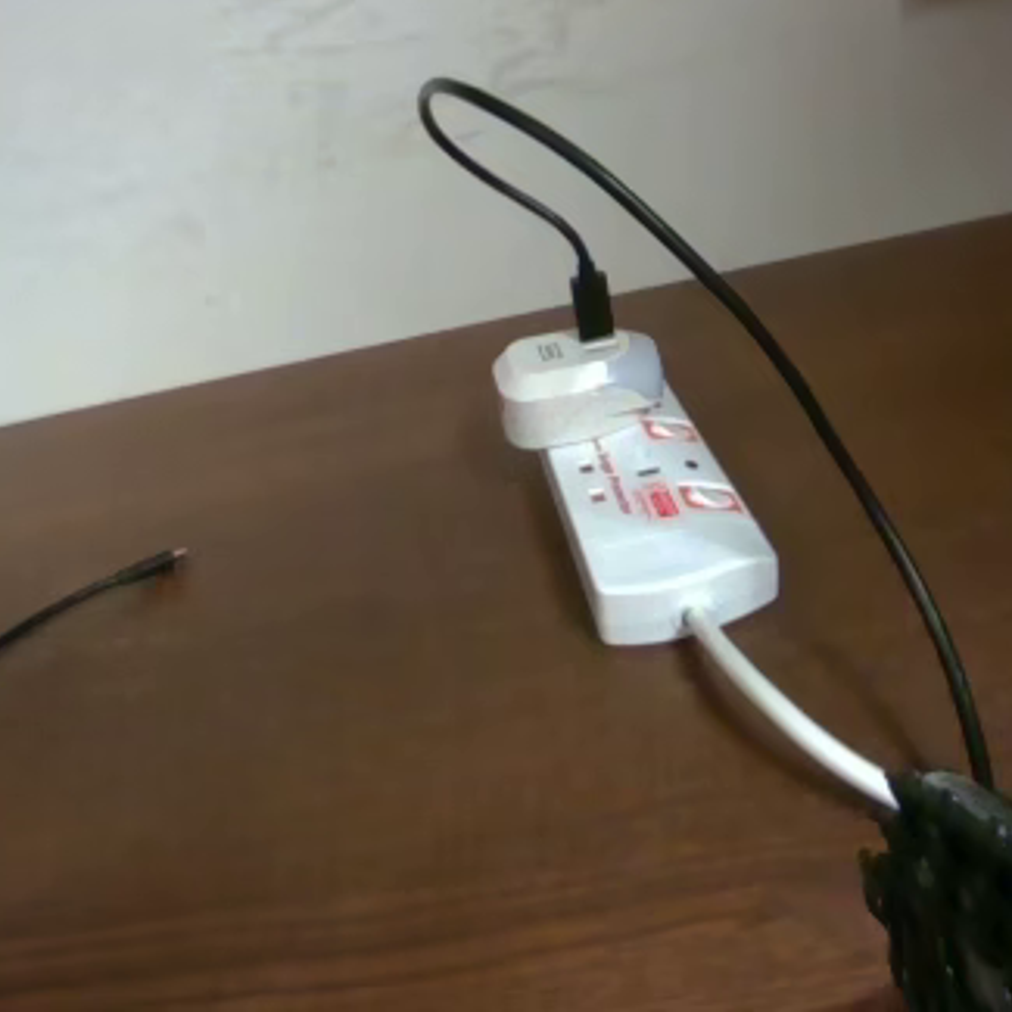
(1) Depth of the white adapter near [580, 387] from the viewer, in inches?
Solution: roughly 16.4 inches
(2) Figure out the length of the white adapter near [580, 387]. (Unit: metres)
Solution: roughly 0.069 metres
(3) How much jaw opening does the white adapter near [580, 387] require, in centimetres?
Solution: roughly 4.8 centimetres
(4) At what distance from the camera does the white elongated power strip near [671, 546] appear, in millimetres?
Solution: roughly 354 millimetres
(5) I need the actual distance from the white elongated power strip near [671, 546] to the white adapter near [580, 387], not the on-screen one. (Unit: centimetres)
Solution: roughly 8.9 centimetres
